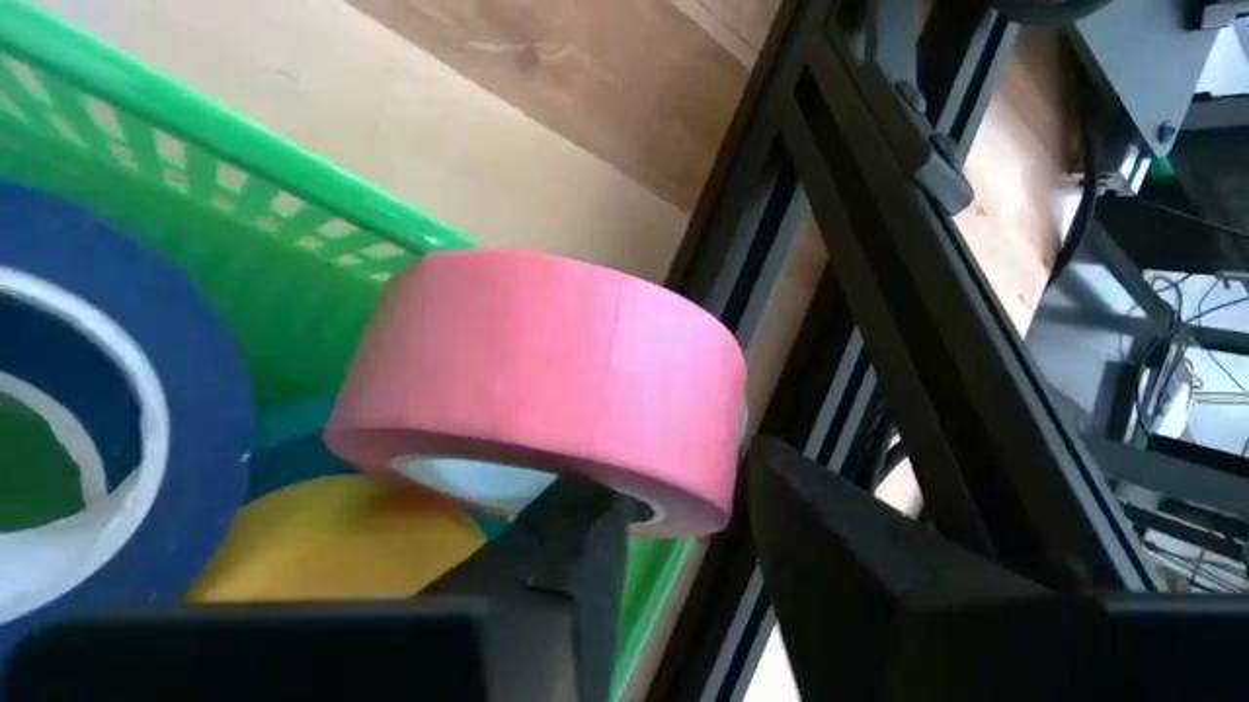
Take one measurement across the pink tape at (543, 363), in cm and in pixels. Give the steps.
Actual size ≈ 5.1 cm
Edges: (357, 357), (739, 416)
Size in the image = √((739 − 357)² + (416 − 357)²) = 387 px
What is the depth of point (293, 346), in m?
0.124
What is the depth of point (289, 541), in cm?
9.5
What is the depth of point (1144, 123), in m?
0.241
